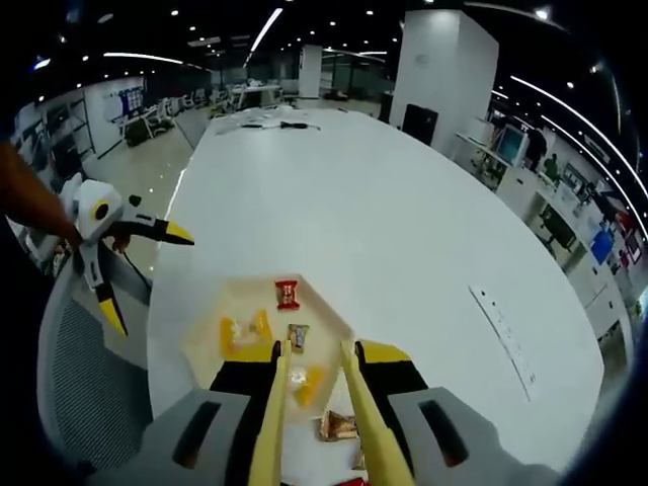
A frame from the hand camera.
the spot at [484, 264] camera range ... 0.40 meters
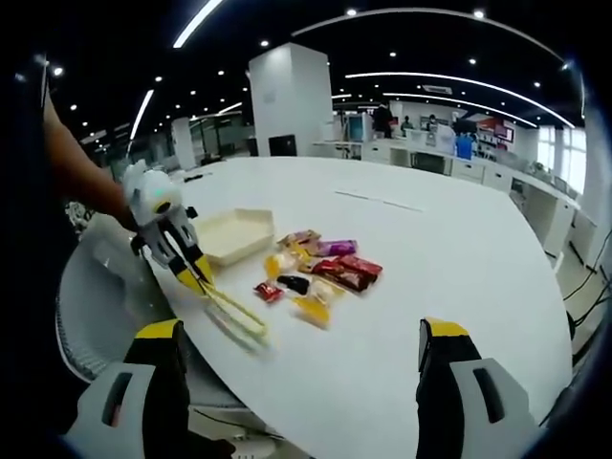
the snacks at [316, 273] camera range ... 0.32 meters
